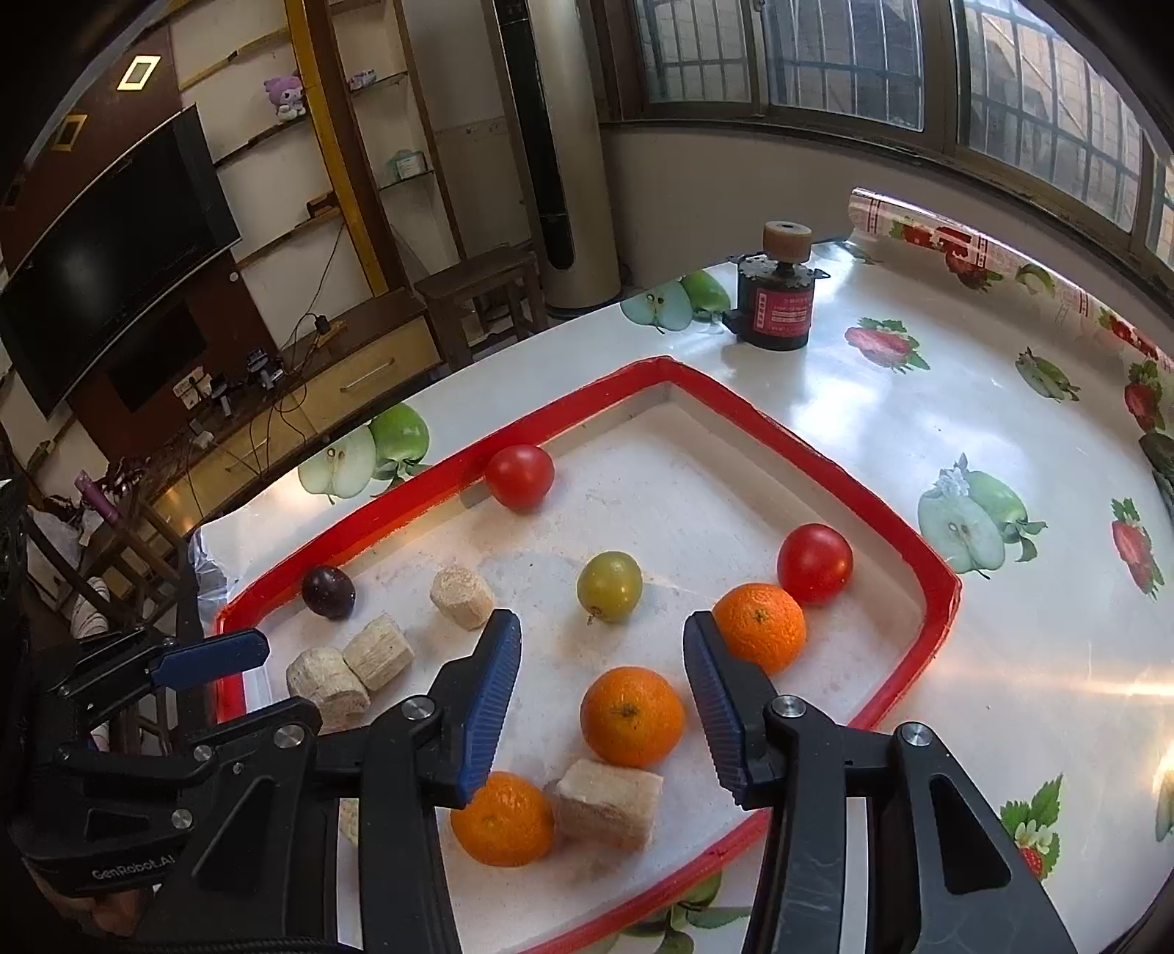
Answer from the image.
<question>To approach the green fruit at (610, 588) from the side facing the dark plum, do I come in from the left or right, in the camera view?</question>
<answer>left</answer>
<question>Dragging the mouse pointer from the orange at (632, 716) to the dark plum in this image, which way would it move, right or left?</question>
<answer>left</answer>
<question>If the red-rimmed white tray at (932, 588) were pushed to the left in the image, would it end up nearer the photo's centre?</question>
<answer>yes</answer>
